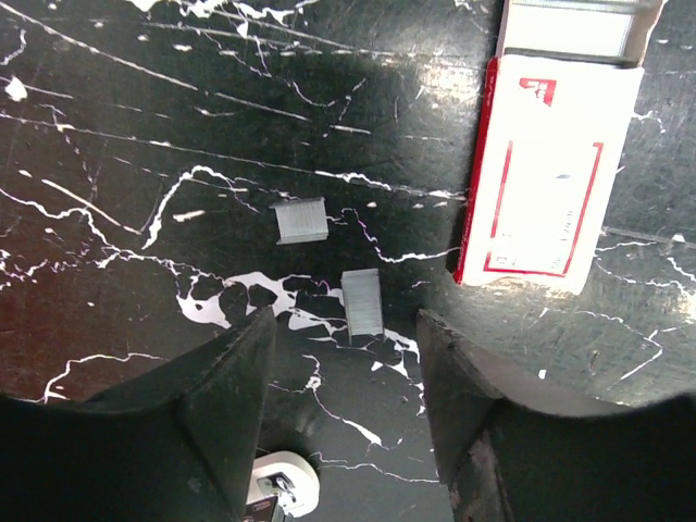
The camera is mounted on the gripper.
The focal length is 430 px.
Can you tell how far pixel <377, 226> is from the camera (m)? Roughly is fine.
0.14 metres
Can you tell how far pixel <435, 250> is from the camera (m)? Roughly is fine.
0.14 metres
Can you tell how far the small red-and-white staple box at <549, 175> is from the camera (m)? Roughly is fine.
0.12 metres
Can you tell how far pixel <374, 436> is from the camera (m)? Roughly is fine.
0.17 metres
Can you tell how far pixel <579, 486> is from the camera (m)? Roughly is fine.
0.05 metres
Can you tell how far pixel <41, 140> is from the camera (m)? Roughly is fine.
0.14 metres
